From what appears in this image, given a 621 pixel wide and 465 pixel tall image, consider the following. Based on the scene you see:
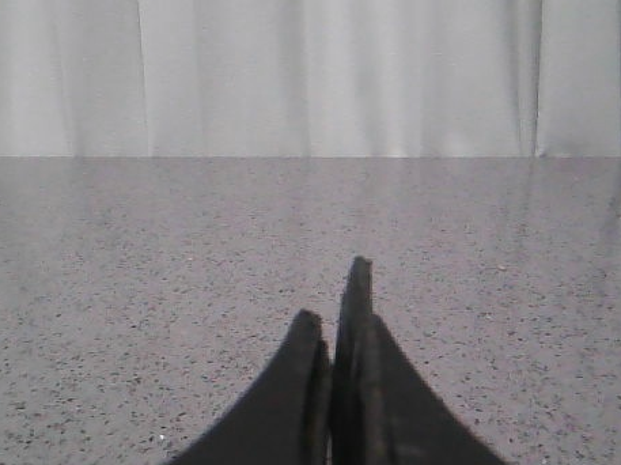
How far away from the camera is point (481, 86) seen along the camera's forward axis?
0.725m

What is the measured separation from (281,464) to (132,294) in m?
0.364

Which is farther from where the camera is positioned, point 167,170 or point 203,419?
point 167,170

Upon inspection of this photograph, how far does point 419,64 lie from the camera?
721 mm

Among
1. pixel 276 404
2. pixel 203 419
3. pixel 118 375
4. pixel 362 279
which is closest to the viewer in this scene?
pixel 276 404

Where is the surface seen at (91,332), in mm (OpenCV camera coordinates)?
(-118, 54, 372)

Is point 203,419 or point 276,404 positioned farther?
point 203,419

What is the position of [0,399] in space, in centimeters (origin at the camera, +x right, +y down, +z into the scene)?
(-13.9, 7.4, 31.2)

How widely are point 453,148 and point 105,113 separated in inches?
15.46

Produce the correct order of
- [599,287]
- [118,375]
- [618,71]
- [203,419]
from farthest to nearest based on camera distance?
[618,71]
[599,287]
[118,375]
[203,419]

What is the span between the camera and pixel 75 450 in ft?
0.905

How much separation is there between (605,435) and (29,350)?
0.915ft

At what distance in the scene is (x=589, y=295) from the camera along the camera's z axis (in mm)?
400

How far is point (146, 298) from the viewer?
412 millimetres

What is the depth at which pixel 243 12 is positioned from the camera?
711 mm

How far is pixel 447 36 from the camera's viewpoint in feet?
2.328

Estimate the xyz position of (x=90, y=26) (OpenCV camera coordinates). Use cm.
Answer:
(-23.4, -22.0, 72.1)

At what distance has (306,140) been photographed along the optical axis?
0.757 metres

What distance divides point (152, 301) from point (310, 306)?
95 mm

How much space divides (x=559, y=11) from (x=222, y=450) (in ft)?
2.339

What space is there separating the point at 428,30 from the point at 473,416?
0.518 metres

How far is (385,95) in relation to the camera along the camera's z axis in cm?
73.5
